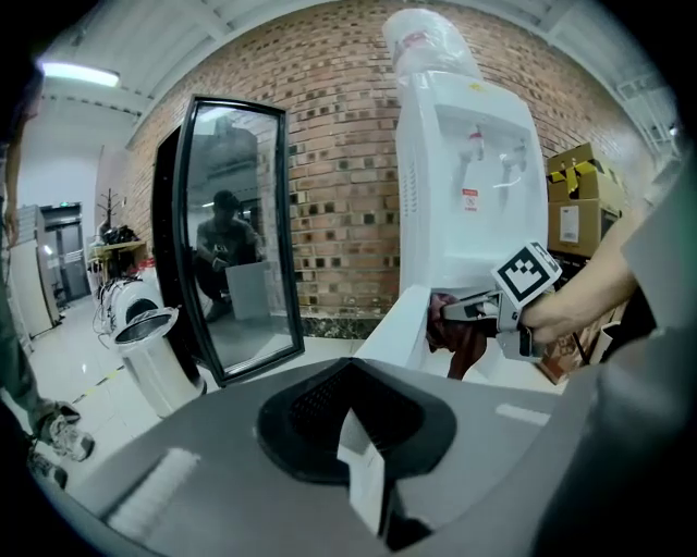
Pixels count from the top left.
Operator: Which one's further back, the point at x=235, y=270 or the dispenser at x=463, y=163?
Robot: point at x=235, y=270
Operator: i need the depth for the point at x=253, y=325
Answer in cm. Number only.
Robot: 55.5
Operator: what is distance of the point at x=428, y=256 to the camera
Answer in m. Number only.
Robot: 0.270
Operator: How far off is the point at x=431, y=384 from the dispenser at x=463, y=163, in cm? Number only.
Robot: 36.8
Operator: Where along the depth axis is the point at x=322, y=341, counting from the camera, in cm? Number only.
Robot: 78.5
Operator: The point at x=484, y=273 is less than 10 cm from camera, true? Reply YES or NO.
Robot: NO
